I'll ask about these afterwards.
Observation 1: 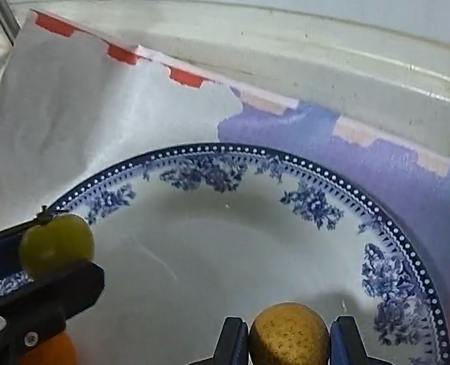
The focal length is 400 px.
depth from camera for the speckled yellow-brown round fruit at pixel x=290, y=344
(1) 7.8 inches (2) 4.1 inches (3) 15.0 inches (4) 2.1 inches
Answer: 2
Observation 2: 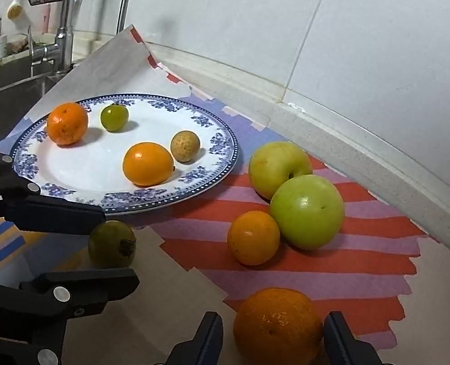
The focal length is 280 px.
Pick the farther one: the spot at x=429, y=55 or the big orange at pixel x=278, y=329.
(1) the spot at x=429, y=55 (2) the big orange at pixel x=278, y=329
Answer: 1
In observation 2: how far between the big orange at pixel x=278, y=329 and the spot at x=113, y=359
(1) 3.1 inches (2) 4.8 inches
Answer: 1
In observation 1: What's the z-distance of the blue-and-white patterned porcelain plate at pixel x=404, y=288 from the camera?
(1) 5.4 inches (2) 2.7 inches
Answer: 1
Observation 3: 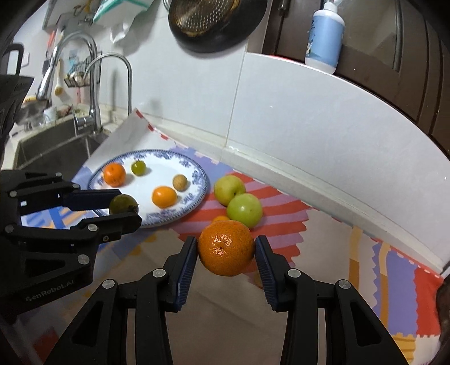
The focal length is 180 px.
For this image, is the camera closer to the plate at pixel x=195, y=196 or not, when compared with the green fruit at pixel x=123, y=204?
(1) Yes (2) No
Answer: 2
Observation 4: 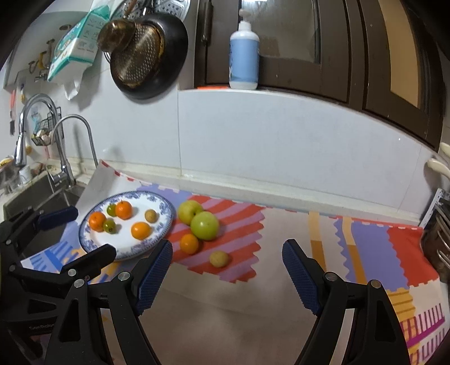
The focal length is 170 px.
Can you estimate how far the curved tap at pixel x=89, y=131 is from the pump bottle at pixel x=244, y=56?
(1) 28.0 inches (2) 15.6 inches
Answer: 2
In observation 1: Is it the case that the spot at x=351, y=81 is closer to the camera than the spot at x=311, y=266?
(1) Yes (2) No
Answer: 2
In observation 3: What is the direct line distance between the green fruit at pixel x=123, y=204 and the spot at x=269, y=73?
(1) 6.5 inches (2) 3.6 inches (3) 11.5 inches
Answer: 3
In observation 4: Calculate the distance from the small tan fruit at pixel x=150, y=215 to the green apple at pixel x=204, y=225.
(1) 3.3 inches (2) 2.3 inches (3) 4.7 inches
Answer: 3
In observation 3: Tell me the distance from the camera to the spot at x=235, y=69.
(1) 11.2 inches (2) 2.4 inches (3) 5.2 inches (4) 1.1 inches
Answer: 1
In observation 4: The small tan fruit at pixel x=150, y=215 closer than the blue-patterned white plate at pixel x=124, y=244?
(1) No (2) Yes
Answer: 1
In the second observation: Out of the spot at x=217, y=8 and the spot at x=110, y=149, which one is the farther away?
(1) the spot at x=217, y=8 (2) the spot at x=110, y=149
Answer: 1
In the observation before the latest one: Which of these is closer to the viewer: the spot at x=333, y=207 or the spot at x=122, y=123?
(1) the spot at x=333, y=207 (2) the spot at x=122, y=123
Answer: 1
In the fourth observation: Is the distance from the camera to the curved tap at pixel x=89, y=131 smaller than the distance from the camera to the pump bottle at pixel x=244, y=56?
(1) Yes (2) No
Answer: 2
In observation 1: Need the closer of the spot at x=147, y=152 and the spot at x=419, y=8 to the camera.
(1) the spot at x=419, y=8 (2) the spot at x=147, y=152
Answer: 1
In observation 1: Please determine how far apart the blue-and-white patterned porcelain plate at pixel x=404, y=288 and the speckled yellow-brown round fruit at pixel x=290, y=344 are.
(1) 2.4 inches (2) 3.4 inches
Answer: 1
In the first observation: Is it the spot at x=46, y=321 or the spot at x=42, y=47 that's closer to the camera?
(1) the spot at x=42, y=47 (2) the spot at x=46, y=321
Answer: 2
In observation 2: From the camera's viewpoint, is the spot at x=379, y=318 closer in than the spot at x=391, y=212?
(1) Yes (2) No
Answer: 1
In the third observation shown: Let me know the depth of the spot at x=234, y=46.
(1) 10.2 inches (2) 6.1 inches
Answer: 1
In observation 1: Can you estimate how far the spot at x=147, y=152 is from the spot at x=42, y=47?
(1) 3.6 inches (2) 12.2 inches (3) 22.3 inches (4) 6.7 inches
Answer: 1
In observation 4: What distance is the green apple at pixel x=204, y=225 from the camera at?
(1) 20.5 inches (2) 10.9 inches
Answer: 2
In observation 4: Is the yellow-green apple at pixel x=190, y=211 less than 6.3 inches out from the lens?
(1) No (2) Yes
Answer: 1
